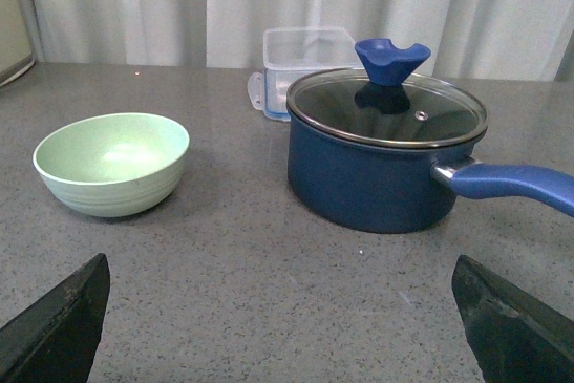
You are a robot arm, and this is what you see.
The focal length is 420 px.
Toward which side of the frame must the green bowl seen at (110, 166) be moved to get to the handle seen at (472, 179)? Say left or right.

right

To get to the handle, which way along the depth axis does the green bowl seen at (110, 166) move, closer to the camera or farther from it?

closer

